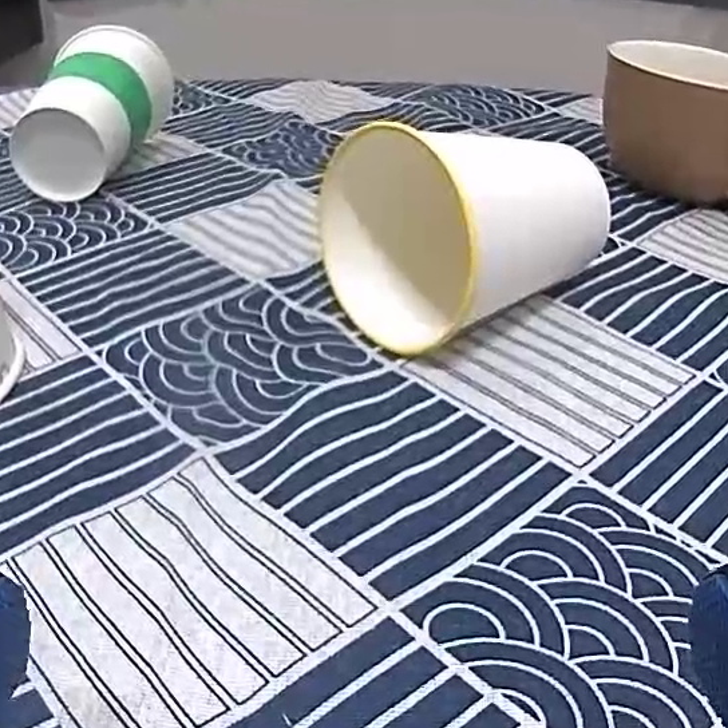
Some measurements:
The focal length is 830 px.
After a left-right flip of the image, is the matte tan mug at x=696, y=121 to the left or right of the yellow-rimmed white cup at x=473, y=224? -> left
With zero at the image's left edge, would a horizontal ruler reading at the matte tan mug exceed one at the yellow-rimmed white cup? -> yes
At a constant speed, which of the matte tan mug or the yellow-rimmed white cup would the camera reach later if heading straight for it? -> the matte tan mug
Does the yellow-rimmed white cup fall short of being as far from the camera as the matte tan mug? -> yes
